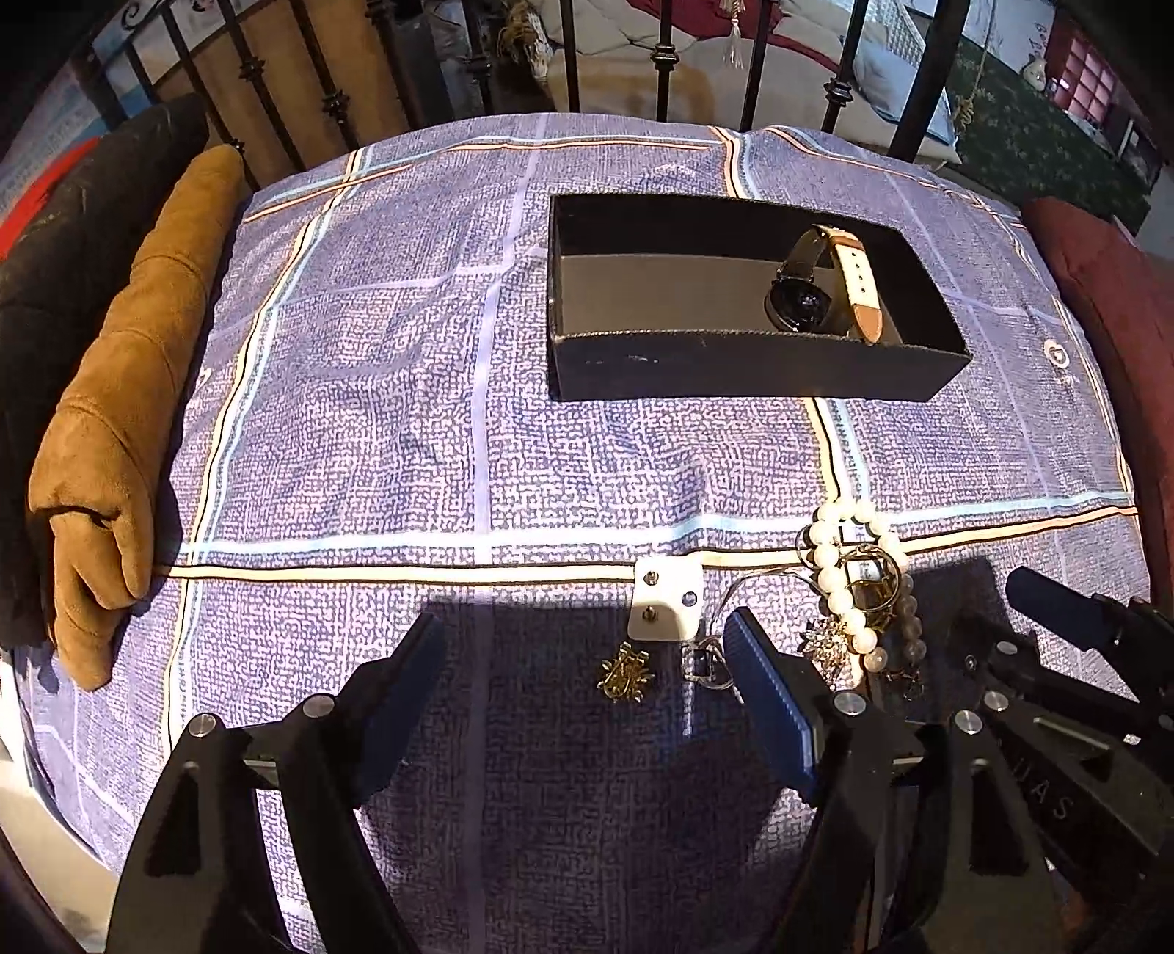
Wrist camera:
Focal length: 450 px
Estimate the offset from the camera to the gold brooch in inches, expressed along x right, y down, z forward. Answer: (0.5, 2.3, 5.5)
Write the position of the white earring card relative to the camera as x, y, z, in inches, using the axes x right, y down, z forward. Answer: (1.1, 1.4, 5.9)
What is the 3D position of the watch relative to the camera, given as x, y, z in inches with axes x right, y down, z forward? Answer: (4.3, -3.8, 7.7)
